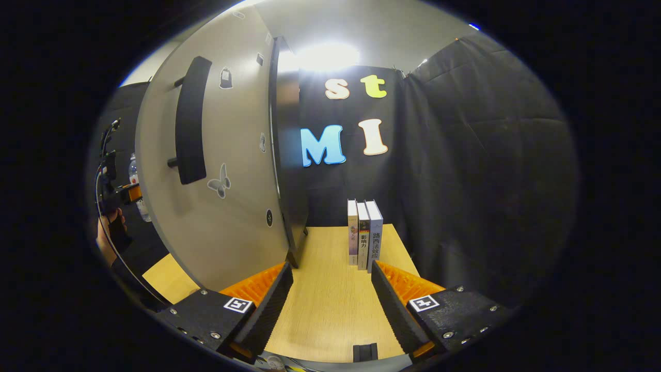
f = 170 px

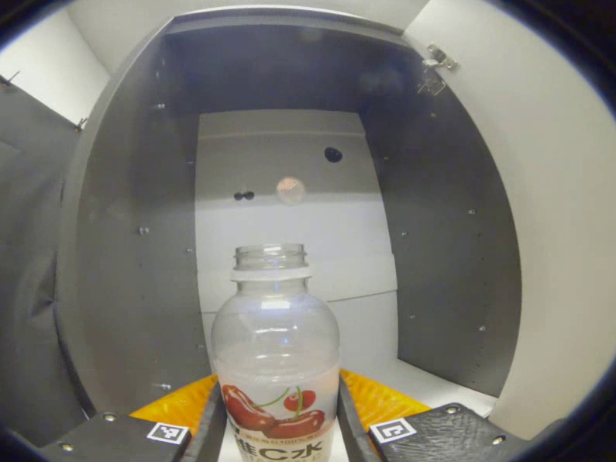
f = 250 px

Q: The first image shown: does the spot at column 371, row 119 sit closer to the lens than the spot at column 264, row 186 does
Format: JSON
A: {"value": false}
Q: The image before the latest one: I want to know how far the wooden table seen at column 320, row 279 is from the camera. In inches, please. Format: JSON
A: {"value_in": 17.5}
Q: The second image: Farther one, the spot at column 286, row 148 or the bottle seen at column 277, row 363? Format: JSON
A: {"value": "spot at column 286, row 148"}
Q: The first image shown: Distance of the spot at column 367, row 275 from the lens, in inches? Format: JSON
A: {"value_in": 17.5}
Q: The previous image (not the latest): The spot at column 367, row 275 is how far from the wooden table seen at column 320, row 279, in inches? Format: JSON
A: {"value_in": 5.9}
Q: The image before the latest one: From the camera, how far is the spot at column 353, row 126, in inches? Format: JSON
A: {"value_in": 38.8}
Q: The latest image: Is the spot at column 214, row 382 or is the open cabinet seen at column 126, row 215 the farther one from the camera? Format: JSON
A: {"value": "open cabinet seen at column 126, row 215"}
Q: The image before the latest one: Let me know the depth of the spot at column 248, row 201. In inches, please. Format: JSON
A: {"value_in": 10.2}
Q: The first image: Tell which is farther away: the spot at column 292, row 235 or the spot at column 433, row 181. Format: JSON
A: {"value": "spot at column 433, row 181"}
